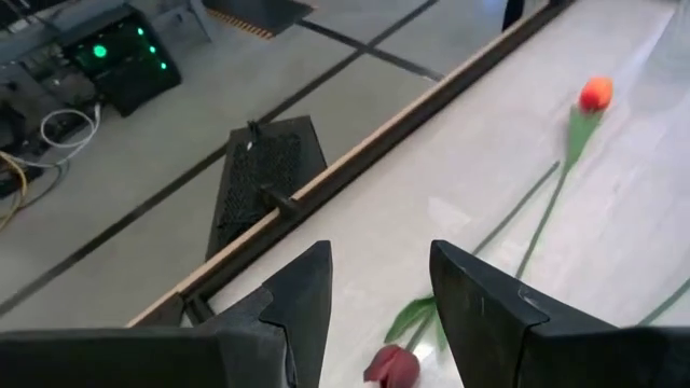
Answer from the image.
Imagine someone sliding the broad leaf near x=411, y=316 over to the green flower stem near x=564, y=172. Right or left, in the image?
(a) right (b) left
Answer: a
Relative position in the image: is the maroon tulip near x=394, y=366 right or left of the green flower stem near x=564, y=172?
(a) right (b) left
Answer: b
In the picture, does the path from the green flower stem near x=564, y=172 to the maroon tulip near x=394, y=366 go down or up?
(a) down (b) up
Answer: a
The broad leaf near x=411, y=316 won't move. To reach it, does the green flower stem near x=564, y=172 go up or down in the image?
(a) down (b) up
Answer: a
